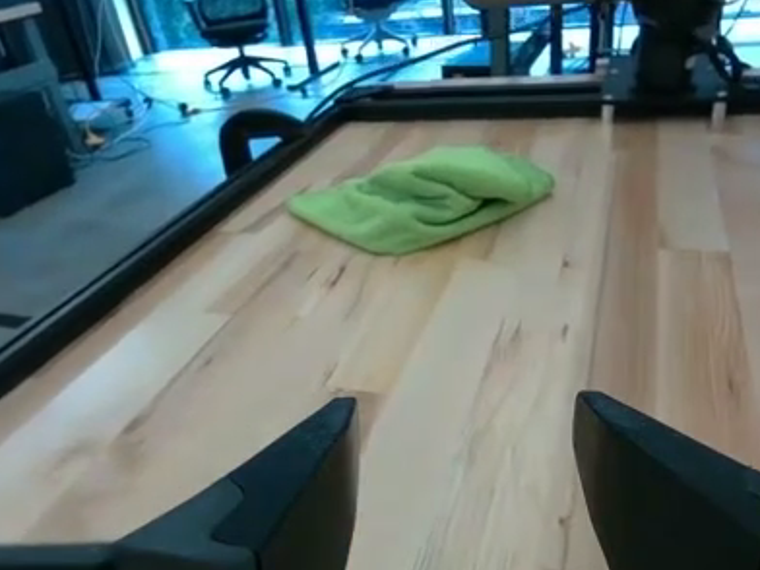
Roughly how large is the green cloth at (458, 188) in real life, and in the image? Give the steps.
Actual size ~ 17.3 cm
Edges: (330, 232), (532, 163)
Size in pixels = sqrt((532 - 330)**2 + (232 - 163)**2) = 213 px
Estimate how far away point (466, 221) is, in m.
0.468
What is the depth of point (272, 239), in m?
0.509
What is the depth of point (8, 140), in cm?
300.9
